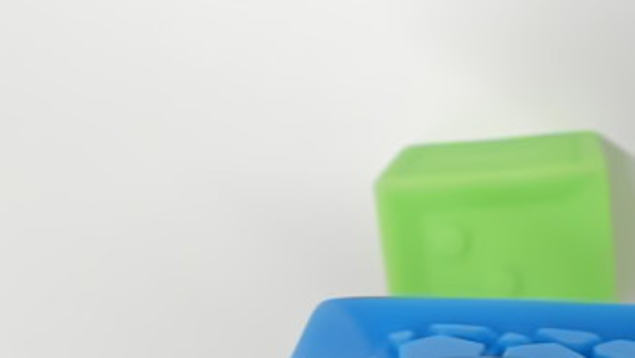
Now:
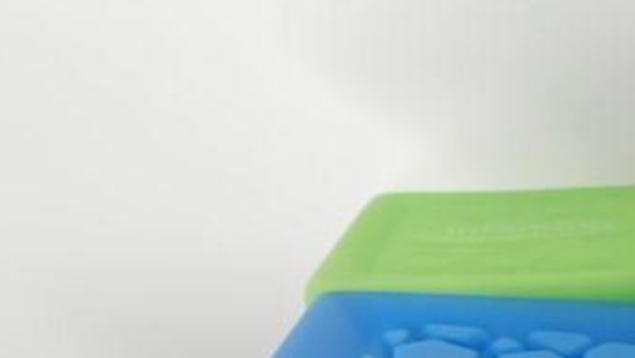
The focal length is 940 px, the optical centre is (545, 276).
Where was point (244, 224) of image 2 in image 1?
[320, 169]
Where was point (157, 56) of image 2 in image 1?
[263, 62]
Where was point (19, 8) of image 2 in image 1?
[176, 35]
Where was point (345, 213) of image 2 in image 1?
[384, 159]
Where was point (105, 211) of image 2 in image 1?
[231, 163]
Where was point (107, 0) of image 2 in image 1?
[231, 28]
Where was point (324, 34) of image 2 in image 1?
[368, 44]
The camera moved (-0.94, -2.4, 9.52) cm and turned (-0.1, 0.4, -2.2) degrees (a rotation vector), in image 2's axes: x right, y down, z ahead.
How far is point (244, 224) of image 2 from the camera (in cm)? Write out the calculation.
Match in image 1: (320, 169)
Lens distortion: small
Without the rotation = (320, 169) rotated by (0.1, -0.4, 2.2) degrees = (317, 158)
Disparity in x = 317 - 244 = 73 px
Pixels from centre = 317 - 545 = -228 px
Depth = (focal length * move right - pixels from centre * move ahead) / disparity = (940 * (-0.94) - (-228) * 9.52) / 73 = (-883.6 - (-2170.56)) / 73 = 1286.96 / 73 = 17.6 cm
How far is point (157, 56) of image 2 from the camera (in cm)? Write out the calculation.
Match in image 1: (263, 62)
Lens distortion: small
Without the rotation = (263, 62) rotated by (0.1, -0.4, 2.2) degrees = (264, 49)
Disparity in x = 264 - 157 = 107 px
Pixels from centre = 264 - 545 = -281 px
Depth = (focal length * move right - pixels from centre * move ahead) / disparity = (940 * (-0.94) - (-281) * 9.52) / 107 = (-883.6 - (-2675.12)) / 107 = 1791.52 / 107 = 16.7 cm
